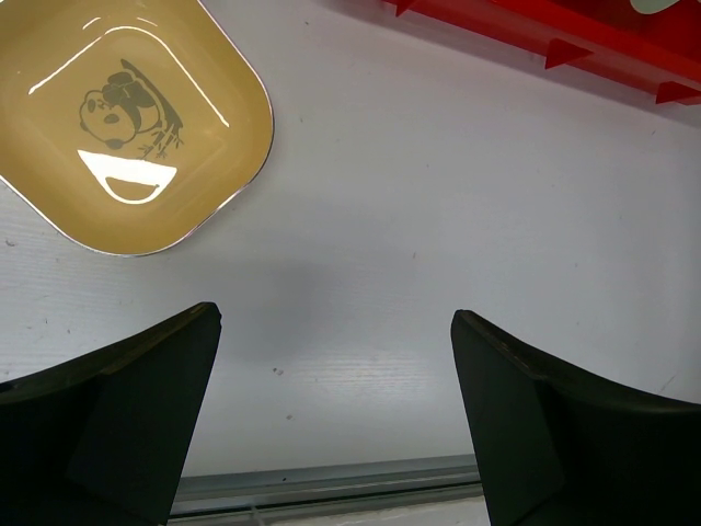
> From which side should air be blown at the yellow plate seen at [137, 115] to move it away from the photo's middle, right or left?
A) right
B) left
A) right
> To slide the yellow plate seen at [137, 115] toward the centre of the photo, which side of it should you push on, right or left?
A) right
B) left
B) left
